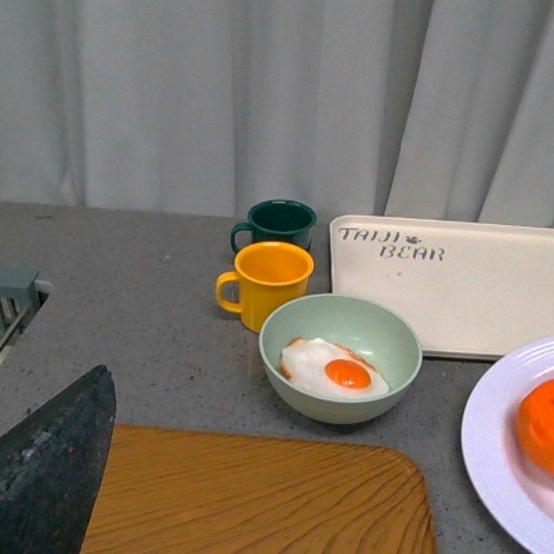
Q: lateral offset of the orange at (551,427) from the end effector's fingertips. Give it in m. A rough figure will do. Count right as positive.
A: 0.18
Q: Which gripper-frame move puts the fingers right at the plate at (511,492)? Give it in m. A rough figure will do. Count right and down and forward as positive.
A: [0.15, 0.25, 0.18]
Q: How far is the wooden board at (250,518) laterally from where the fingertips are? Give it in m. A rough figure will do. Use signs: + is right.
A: -0.04
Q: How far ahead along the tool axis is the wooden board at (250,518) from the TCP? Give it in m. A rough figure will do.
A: 0.16
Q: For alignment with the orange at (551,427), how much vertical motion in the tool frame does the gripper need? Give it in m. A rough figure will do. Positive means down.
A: 0.23
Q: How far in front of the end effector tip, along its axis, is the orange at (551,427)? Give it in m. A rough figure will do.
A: 0.22
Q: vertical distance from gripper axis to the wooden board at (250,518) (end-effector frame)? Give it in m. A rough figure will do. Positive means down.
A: 0.25
